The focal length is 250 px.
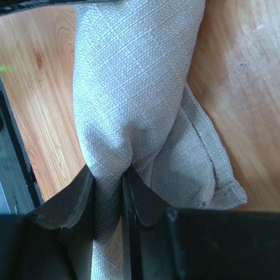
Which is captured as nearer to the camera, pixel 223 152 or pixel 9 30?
pixel 223 152

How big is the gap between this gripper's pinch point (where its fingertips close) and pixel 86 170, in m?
0.03

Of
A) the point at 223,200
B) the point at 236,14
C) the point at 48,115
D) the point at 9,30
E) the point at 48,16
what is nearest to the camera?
the point at 236,14

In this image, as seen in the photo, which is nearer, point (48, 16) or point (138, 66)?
point (138, 66)

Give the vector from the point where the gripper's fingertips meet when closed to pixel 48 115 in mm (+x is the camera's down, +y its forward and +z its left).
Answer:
(-41, 86, 70)

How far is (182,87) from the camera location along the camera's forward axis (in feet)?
0.37

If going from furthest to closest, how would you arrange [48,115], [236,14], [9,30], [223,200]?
[9,30]
[48,115]
[223,200]
[236,14]

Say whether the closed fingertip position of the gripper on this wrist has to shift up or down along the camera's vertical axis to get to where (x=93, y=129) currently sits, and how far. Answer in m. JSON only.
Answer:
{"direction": "up", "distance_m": 0.021}

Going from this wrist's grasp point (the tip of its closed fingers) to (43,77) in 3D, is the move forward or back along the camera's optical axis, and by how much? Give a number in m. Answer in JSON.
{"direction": "forward", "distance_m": 0.076}

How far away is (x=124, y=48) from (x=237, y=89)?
48 millimetres

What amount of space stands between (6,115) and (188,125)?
0.30 m

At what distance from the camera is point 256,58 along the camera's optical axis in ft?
0.33

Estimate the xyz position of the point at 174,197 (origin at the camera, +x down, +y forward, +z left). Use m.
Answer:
(0.031, 0.137, -0.018)

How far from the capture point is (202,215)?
3.5 centimetres

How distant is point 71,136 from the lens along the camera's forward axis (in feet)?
0.69

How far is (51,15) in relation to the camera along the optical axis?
191 millimetres

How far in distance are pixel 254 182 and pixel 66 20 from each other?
0.530 feet

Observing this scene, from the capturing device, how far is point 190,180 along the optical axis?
12.9 centimetres

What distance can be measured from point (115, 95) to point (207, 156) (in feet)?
0.17

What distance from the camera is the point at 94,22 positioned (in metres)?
0.10

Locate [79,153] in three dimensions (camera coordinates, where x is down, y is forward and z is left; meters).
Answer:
(0.011, 0.208, 0.052)

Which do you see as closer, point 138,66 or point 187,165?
point 138,66

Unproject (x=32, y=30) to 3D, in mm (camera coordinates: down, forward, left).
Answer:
(-101, 219, 98)

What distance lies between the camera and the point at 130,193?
0.10m

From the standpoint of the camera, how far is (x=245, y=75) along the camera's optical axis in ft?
0.34

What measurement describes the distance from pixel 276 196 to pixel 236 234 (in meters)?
0.08

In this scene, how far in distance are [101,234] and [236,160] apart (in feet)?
0.23
